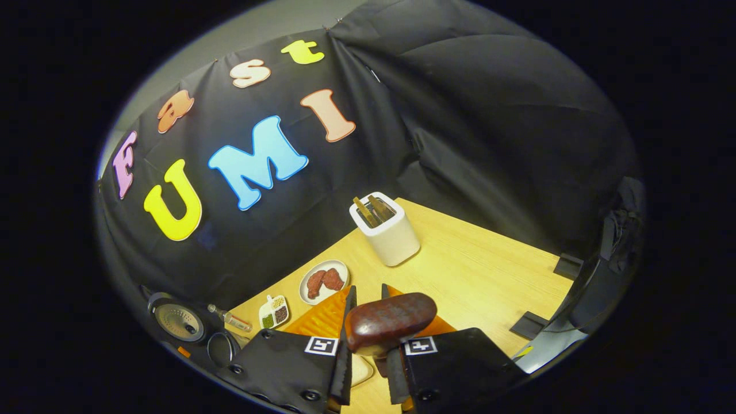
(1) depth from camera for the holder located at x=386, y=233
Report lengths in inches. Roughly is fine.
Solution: 18 inches, roughly.
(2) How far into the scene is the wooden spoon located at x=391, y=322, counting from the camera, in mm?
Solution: 64 millimeters from the camera.
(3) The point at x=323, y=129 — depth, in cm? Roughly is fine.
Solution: 76 centimeters from the camera.
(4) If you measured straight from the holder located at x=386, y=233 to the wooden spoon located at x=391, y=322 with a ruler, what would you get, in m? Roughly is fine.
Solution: I get 0.40 meters.
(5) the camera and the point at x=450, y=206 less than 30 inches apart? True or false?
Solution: false
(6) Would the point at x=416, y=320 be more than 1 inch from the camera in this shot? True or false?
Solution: true
